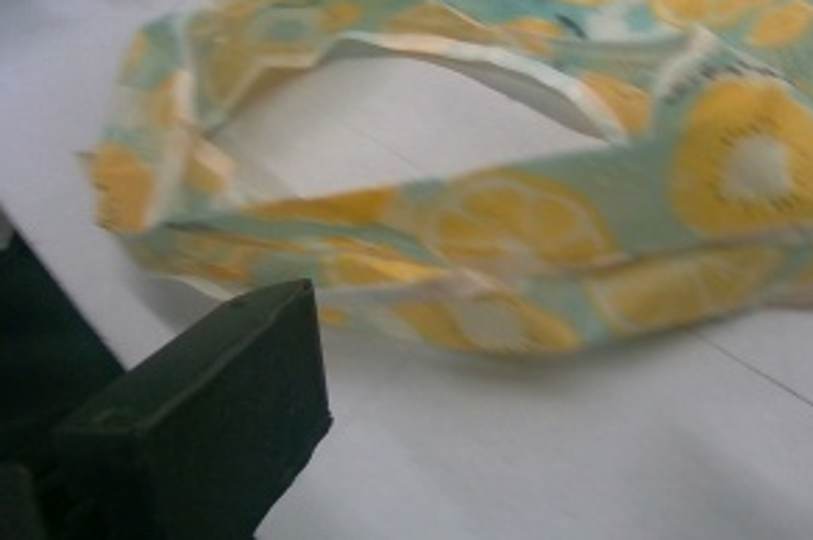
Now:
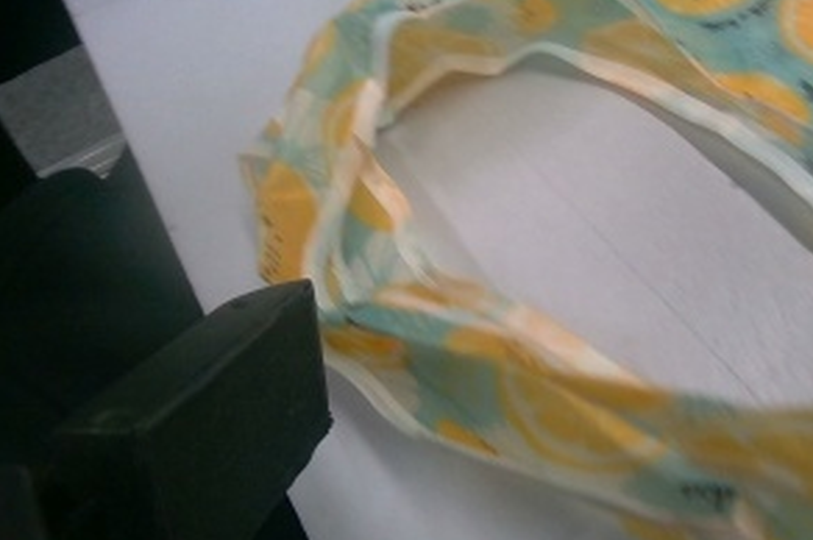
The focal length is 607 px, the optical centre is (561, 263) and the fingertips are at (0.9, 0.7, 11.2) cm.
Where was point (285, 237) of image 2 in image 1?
[123, 200]
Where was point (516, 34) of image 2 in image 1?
[325, 34]
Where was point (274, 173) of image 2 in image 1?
[106, 153]
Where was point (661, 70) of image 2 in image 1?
[443, 32]
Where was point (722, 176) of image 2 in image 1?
[500, 96]
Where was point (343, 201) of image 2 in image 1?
[179, 173]
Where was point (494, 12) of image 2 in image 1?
[304, 21]
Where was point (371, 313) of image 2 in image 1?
[197, 226]
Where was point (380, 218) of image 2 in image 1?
[213, 182]
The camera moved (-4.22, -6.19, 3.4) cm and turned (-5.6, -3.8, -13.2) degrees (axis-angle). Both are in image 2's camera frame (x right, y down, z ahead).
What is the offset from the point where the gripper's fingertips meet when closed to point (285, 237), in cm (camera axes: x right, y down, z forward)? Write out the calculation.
Same point in image 1: (123, 200)
Lens distortion: small
Corrected for the turn = (123, 200) rotated by (5.6, 3.8, 13.2) degrees = (204, 51)
Shift in y = 51 − 237 = -186 px
Pixels from centre = 51 − 263 = -212 px
Depth = (focal length × move down − pixels from centre × move ahead) ÷ shift = (607 × (-6.19) − (-212) × 3.4) ÷ (-186) = (-3757.33 − (-720.8)) ÷ (-186) = -3036.53 ÷ (-186) = 16.3 cm
Right of the camera = (x − centre x) × depth ÷ focal length = (285 − 561) × 16.3 ÷ 607 = -7.4 cm
Down from the camera = (y − centre y) × depth ÷ focal length = (237 − 263) × 16.3 ÷ 607 = -0.7 cm
From the fingertips = (right, down, depth) − fingertips = (-7.4, -0.7, 16.3) − (0.9, 0.7, 11.2) = (-8.3, -1.4, 5.1) cm
If I closed now, would that point be between the fingertips? no
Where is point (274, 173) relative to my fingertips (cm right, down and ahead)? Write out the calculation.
Same point in image 1: (106, 153)
Lens distortion: small
Corrected for the turn = (106, 153) rotated by (5.6, 3.8, 13.2) degrees = (196, 1)
Shift in y = 1 − 173 = -172 px
Pixels from centre = 1 − 263 = -262 px
Depth = (focal length × move down − pixels from centre × move ahead) ÷ shift = (607 × (-6.19) − (-262) × 3.4) ÷ (-172) = (-3757.33 − (-890.8)) ÷ (-172) = -2866.53 ÷ (-172) = 16.7 cm
Right of the camera = (x − centre x) × depth ÷ focal length = (274 − 561) × 16.7 ÷ 607 = -7.9 cm
Down from the camera = (y − centre y) × depth ÷ focal length = (173 − 263) × 16.7 ÷ 607 = -2.5 cm
From the fingertips = (right, down, depth) − fingertips = (-7.9, -2.5, 16.7) − (0.9, 0.7, 11.2) = (-8.8, -3.2, 5.5) cm
If I closed now, would that point be between the fingertips? no
